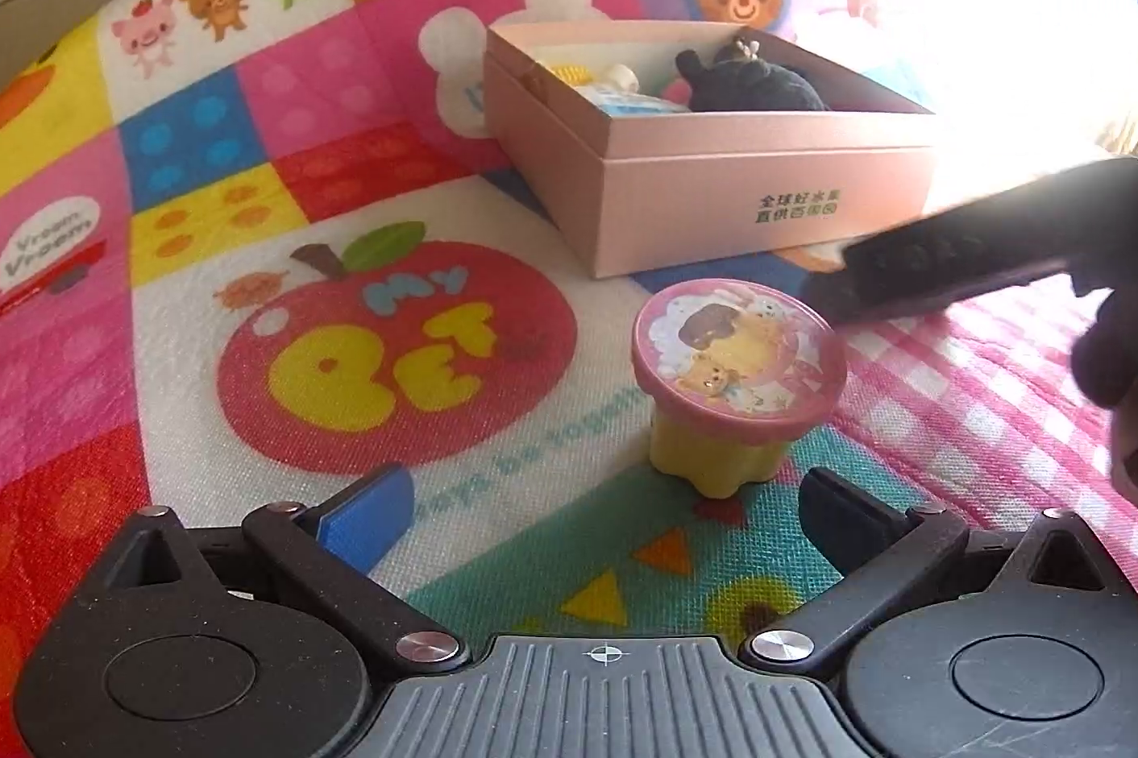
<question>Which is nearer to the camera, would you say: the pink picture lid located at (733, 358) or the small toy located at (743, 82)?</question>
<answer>The pink picture lid is nearer the lens.</answer>
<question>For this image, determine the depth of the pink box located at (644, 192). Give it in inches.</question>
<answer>8.9 in, roughly.</answer>
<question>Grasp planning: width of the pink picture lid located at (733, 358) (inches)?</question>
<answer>Looks like 2.1 in.</answer>
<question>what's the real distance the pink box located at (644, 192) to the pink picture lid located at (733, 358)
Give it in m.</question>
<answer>Looks like 0.102 m.</answer>
